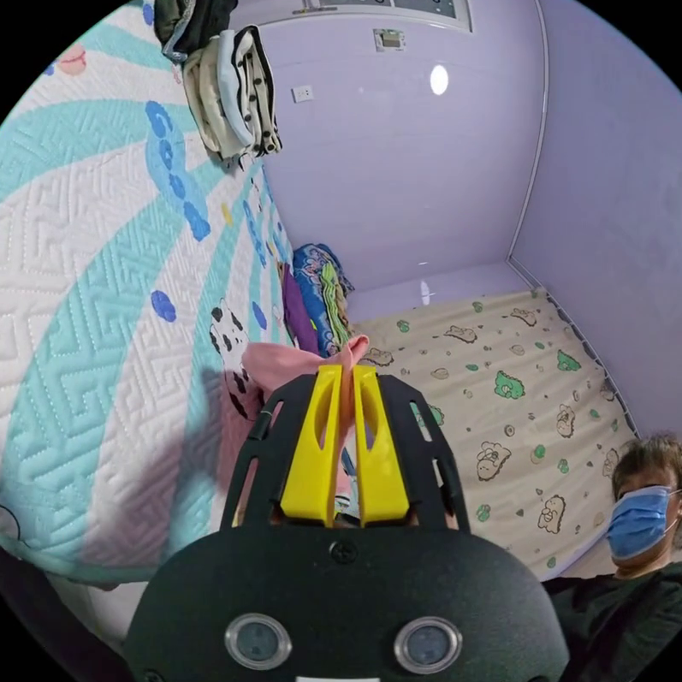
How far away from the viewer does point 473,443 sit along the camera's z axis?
1518 millimetres

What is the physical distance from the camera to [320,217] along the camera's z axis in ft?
6.458

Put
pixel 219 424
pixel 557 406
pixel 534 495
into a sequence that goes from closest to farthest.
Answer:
pixel 219 424
pixel 534 495
pixel 557 406

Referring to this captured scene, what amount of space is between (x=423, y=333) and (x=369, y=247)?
1004 mm

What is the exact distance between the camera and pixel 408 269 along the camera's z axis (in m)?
2.652

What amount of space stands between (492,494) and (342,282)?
7.493 feet

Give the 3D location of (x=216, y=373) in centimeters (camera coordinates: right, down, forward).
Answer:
(-19.3, 4.7, 34.2)

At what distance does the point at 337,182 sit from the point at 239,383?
6.330 ft

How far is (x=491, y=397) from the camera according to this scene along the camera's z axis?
168.9cm

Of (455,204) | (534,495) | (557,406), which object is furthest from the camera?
(455,204)

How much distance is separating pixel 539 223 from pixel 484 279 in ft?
3.318

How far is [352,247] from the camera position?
2.288m

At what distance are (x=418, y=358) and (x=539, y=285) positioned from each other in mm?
2023

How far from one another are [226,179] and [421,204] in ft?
6.504

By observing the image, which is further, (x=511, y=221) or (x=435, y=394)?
(x=511, y=221)

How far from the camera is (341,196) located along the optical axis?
1.862 meters

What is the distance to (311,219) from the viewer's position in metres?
1.960

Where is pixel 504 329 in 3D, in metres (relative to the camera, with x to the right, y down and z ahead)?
(1.598, -0.143, 2.039)

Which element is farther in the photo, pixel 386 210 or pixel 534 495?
pixel 386 210

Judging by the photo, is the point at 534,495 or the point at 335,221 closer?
the point at 534,495

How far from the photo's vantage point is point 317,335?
55.29 inches

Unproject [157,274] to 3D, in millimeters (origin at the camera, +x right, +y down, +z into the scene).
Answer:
(-230, -89, 250)

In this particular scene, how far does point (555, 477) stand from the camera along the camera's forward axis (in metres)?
1.212
